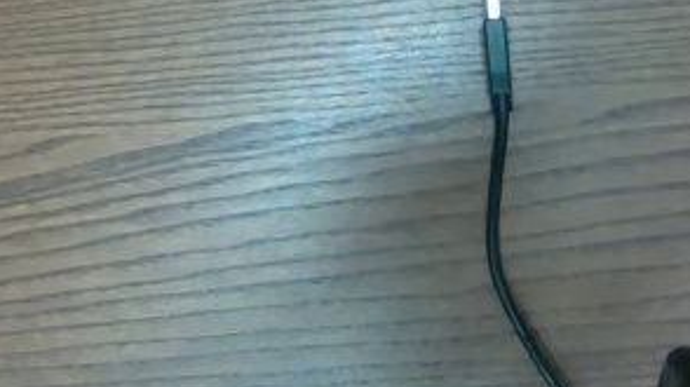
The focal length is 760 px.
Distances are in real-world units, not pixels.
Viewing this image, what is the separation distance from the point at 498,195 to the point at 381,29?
80 millimetres

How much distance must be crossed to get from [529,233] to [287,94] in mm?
110

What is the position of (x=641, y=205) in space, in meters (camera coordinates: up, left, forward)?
(-0.004, -0.112, 0.301)

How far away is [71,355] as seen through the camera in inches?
13.16

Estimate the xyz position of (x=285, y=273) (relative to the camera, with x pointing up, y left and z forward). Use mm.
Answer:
(-32, 25, 319)

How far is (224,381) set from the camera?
1.074ft

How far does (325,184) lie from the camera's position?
0.314m

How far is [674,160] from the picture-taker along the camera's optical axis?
11.73 inches

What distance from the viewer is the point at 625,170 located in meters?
0.300

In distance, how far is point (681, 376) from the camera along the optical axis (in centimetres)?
9.6

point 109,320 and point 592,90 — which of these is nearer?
point 592,90

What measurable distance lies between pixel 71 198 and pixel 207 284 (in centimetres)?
7.1

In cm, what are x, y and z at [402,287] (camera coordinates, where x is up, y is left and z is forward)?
(-3.7, -2.2, 31.4)

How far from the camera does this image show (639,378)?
308mm

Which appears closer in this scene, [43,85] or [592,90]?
[592,90]

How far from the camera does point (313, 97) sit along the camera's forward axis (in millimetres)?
311

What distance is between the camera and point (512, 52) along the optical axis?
30.0 centimetres

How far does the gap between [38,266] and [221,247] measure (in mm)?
84

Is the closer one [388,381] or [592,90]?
[592,90]

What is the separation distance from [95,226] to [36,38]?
3.42 inches

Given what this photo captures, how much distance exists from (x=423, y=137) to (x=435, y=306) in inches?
2.65
